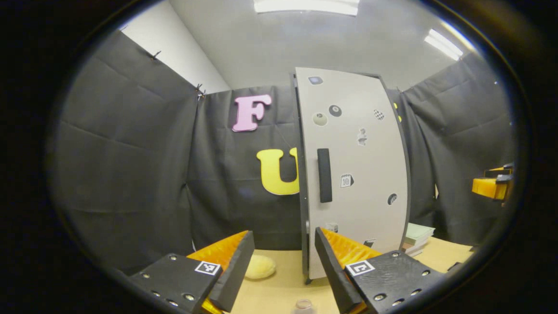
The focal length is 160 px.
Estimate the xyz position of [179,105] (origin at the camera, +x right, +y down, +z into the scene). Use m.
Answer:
(-0.759, -0.434, 0.926)

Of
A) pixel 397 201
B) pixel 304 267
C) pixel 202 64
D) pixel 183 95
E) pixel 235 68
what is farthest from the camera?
pixel 235 68

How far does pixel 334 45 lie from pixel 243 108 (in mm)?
1791

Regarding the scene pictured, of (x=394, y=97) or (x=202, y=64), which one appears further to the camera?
(x=202, y=64)

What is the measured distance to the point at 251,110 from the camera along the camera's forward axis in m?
1.090

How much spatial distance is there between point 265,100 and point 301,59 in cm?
156.1

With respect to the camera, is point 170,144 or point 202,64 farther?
point 202,64

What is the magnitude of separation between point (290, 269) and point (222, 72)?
309.4 cm

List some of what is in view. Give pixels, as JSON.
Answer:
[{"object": "wooden table", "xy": [275, 296]}, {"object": "small clear bottle", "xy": [304, 310]}]

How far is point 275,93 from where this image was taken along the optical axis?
1.141 meters

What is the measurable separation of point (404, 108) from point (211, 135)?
1.706m

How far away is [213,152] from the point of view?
3.305 ft

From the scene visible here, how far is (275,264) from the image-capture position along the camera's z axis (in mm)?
573

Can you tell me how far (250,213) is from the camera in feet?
2.955

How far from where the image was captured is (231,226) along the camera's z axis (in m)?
0.900

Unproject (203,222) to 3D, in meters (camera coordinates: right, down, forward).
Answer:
(-0.537, 0.527, 0.904)

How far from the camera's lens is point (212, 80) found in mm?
1988

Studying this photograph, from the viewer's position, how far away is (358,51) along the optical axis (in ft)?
5.015
